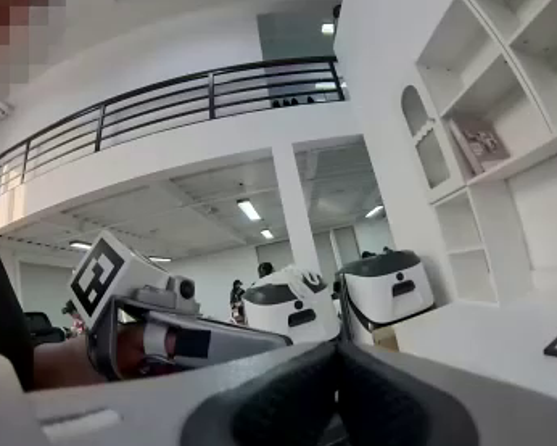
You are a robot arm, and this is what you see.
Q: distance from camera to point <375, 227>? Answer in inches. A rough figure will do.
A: approximately 185 in
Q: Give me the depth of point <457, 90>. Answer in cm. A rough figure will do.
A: approximately 89 cm
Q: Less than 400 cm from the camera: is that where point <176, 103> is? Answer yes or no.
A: yes
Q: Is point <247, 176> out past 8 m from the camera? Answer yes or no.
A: no
